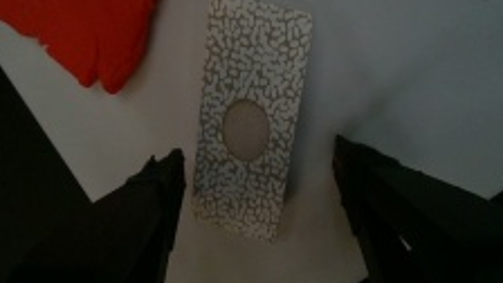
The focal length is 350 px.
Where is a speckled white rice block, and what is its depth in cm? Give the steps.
Location: (248, 113)
Endpoints: (201, 110), (295, 119)
Span in pixels = √((295 - 201)² + (119 - 110)²) = 94 px
True span ≈ 3.6 cm
Distance from the camera = focal length × true span / span in pixels = 350 × 3.6 / 94 = 13.4 cm
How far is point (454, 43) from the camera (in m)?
0.127
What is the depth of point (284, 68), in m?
0.128
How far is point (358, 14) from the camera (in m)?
0.132
